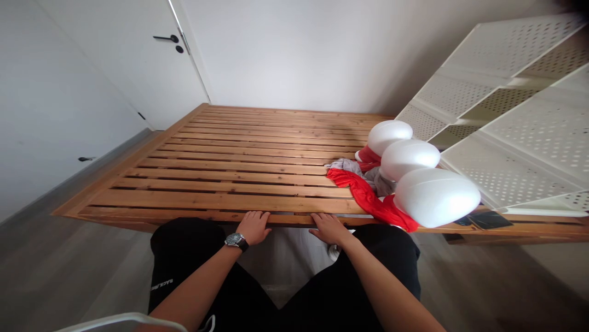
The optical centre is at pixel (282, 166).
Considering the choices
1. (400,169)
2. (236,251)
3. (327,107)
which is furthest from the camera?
(327,107)

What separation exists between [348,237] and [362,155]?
57.6 cm

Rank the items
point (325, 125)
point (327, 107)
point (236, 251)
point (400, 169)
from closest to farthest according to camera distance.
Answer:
point (236, 251) < point (400, 169) < point (325, 125) < point (327, 107)

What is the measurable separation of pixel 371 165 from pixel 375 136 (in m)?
0.189

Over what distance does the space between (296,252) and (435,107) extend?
1.406 metres

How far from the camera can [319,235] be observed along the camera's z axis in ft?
1.483

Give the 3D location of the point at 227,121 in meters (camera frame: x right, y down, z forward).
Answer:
(-0.424, -0.457, 1.100)

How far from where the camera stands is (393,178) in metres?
0.598

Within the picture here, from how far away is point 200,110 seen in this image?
1199 mm

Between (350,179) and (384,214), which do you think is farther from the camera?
(350,179)

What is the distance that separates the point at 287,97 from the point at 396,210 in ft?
4.623

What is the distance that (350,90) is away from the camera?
1.278 metres

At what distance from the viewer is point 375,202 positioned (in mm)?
576

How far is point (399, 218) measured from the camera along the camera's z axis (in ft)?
1.612

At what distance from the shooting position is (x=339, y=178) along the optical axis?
68.3cm

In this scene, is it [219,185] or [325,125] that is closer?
[219,185]

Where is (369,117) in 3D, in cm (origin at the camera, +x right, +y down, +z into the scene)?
(79.5, -58.9, 130.5)

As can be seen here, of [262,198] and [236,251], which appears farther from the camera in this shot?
[262,198]

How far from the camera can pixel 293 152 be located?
2.777ft

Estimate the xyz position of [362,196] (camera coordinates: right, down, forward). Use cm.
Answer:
(34.3, 17.0, 61.1)

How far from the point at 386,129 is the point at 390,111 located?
3.640ft

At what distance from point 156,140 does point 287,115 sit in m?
0.969

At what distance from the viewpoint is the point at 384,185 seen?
24.67 inches
